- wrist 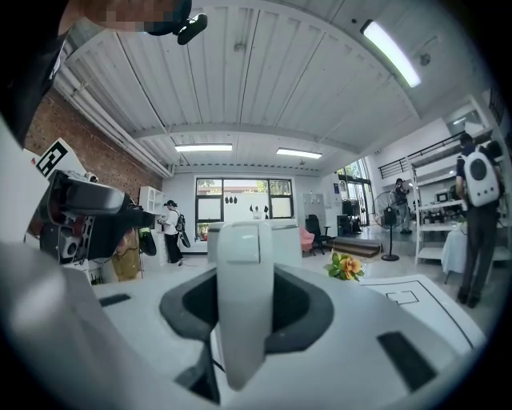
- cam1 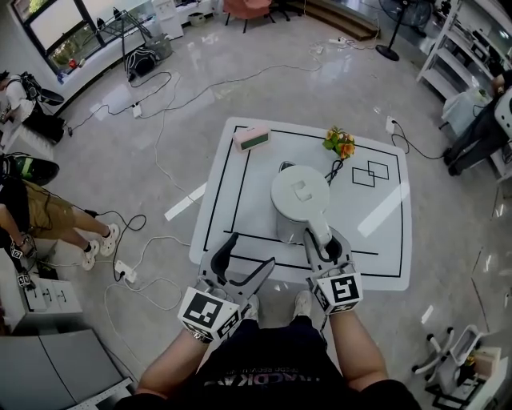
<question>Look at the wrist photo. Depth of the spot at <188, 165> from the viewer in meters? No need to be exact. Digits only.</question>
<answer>3.7</answer>
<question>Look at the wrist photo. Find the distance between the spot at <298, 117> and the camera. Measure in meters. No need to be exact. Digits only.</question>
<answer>1.9</answer>
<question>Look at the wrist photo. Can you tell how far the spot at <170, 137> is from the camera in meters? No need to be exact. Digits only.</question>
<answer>2.2</answer>
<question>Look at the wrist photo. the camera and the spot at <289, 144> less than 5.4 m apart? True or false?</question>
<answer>True</answer>
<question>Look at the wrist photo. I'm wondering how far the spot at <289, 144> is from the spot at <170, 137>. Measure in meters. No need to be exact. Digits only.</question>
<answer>2.8</answer>
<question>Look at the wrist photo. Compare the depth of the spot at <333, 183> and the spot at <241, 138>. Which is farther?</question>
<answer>spot at <333, 183></answer>
